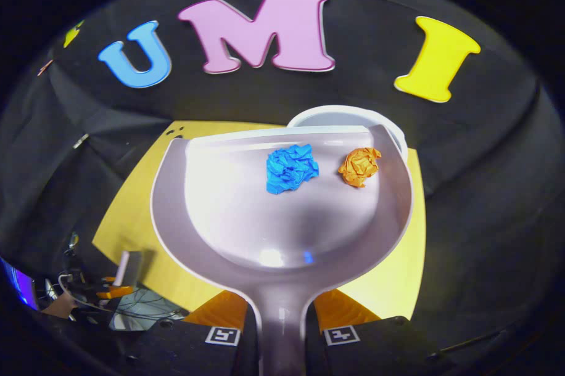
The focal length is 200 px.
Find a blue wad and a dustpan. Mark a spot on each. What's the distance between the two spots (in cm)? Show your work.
Blue wad: at (291, 168), depth ~ 16.7 cm
Dustpan: at (279, 212), depth ~ 16.2 cm
Difference in the image plane ~ 4.4 cm
Depth difference = 16.7 - 16.2 = 0.5 cm
Straight-line distance = sqrt(difference in the image plane**2 + depth difference**2) = sqrt(4.4**2 + 0.5**2) = 4.4 cm
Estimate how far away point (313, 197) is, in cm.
16.4
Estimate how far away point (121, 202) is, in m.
0.39
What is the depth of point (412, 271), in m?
0.24
